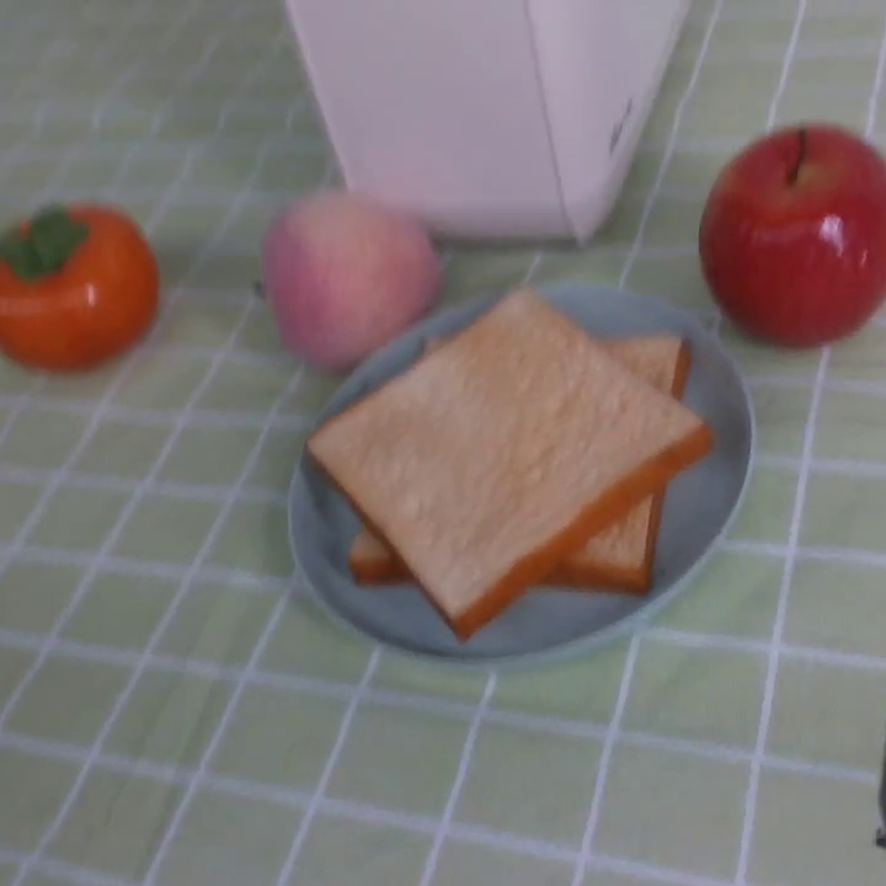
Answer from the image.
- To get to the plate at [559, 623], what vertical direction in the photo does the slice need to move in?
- Down
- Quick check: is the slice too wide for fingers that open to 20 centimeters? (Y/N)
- N
